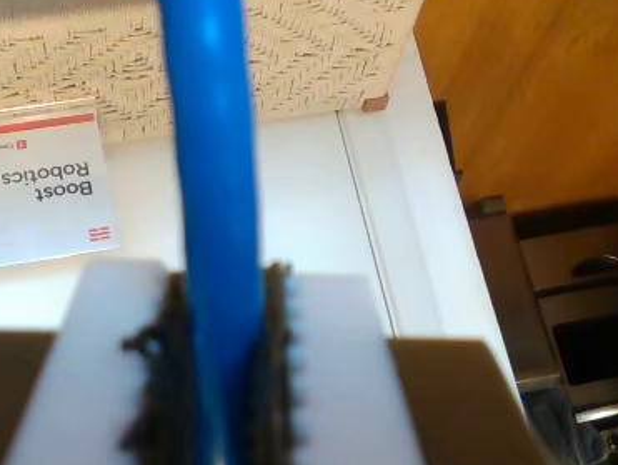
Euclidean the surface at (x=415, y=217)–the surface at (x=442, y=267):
0.1 m
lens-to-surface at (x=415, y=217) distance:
1.7 m
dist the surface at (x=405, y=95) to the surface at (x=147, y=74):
0.5 m
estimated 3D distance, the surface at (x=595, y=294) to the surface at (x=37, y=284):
2.3 m
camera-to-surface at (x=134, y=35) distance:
1.4 m
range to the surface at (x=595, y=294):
3.3 m
